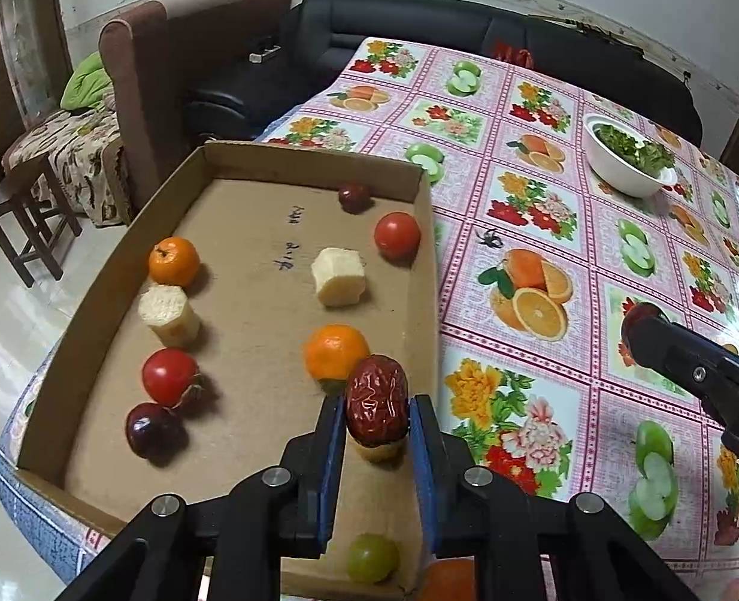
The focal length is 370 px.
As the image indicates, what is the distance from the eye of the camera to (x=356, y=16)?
3.924ft

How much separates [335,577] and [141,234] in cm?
24.8

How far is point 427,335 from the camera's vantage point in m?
0.199

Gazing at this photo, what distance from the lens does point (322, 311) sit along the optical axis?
23.0 centimetres

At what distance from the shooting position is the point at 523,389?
21.3 cm

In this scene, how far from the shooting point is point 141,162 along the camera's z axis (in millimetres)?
1137

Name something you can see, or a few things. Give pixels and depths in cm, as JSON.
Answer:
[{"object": "fruit-print tablecloth", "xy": [543, 253], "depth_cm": 29.3}, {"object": "black sofa", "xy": [453, 38], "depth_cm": 115.7}, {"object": "shallow cardboard tray", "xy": [94, 289], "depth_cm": 18.5}, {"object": "green grape", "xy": [372, 557], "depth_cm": 13.1}, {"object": "brown armchair", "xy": [184, 56], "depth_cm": 97.4}, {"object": "wrinkled red date", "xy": [378, 400], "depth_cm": 11.3}]

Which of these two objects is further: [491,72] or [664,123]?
[664,123]

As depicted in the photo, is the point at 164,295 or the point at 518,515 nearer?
the point at 518,515

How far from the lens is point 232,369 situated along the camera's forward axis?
0.199 metres

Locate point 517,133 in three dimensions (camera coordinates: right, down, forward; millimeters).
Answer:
(196, -224, 428)

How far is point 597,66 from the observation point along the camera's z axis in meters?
1.037

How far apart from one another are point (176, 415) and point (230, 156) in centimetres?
22.7

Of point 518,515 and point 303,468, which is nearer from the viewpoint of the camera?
point 518,515

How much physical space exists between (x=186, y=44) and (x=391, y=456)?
1412mm

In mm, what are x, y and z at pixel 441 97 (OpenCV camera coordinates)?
(100, -285, 456)

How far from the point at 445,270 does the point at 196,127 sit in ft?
4.292

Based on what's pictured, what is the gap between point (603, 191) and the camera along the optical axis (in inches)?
14.56
